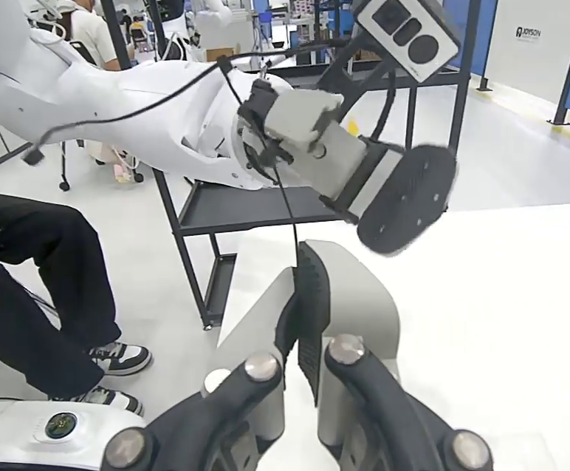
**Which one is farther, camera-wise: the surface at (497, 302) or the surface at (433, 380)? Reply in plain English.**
My answer is the surface at (497, 302).

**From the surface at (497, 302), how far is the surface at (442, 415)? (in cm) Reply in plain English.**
My estimate is 15.3 cm.

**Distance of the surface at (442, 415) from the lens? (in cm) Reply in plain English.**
Roughly 29.3 cm from the viewpoint.

